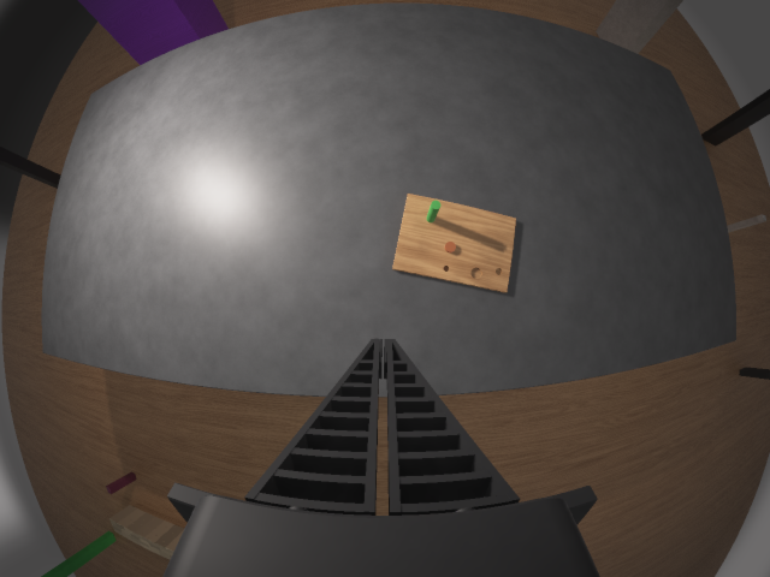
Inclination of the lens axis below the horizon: 85 degrees
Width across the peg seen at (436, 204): 0.013 metres
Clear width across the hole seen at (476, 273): 0.017 metres
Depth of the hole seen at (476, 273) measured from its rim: 0.004 metres
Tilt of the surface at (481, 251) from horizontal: 0 degrees
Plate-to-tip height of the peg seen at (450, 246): 0.006 metres
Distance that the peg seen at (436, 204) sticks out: 0.062 metres
